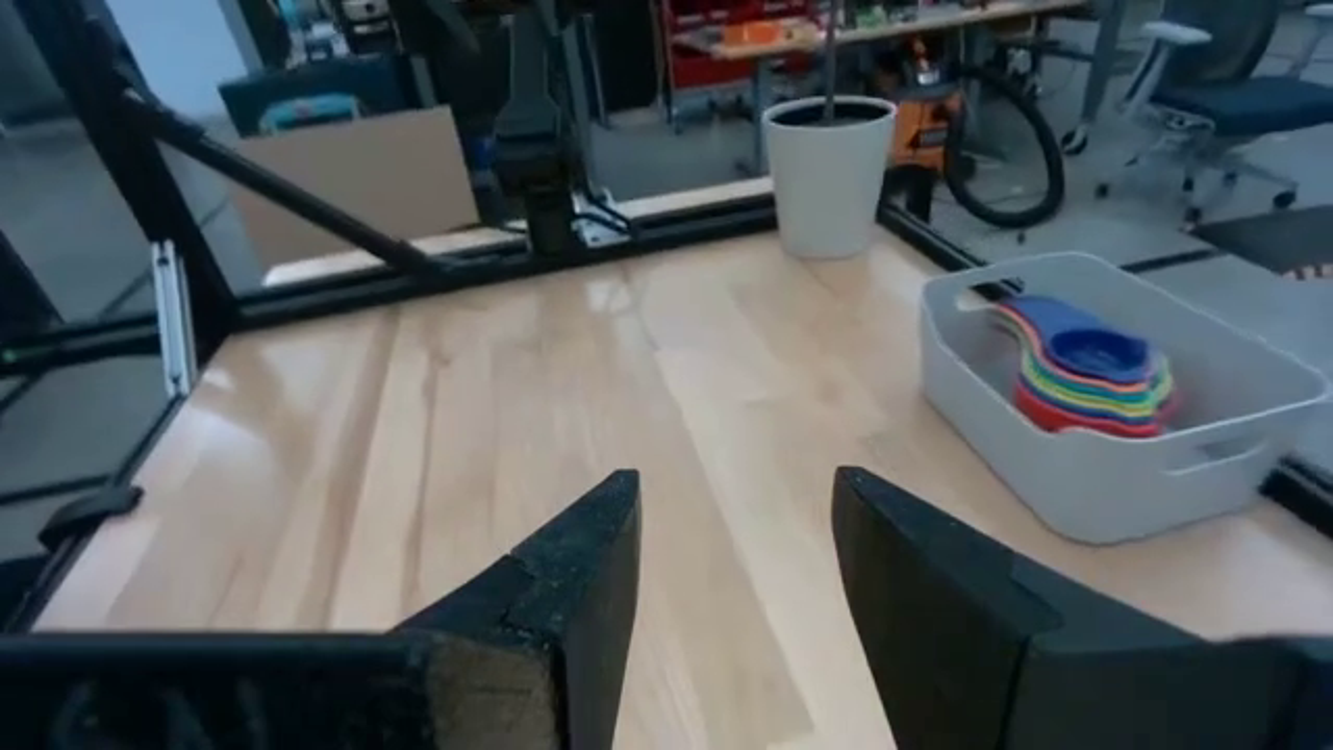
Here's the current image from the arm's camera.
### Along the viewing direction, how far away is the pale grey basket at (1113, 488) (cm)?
Roughly 34.1 centimetres.

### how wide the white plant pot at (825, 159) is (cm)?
I'd estimate 10.4 centimetres.

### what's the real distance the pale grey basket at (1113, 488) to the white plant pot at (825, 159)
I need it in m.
The distance is about 0.399 metres.

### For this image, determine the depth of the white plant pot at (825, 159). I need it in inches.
Around 24.9 inches.

